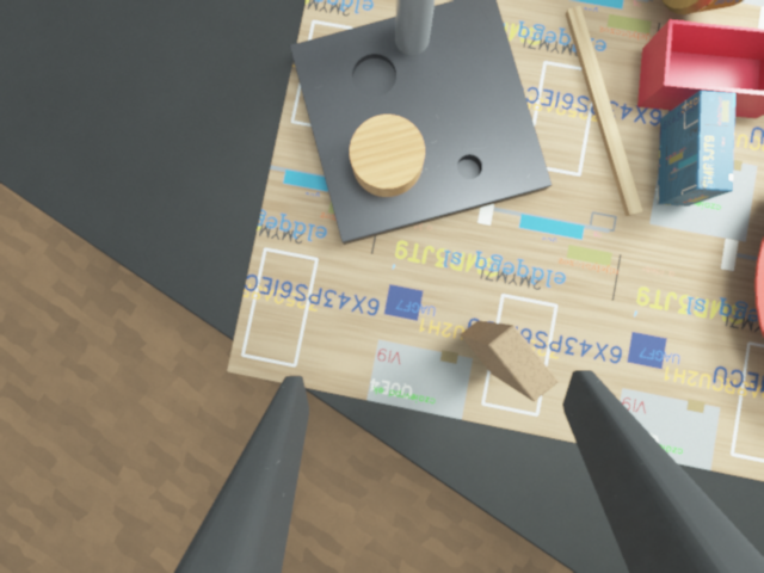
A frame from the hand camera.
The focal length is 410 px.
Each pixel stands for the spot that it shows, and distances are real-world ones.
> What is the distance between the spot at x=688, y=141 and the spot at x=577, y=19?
about 117 millimeters
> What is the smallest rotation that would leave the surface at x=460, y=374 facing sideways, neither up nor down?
about 90 degrees
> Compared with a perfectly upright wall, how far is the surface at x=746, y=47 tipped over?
about 0 degrees
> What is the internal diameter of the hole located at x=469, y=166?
about 17 millimeters
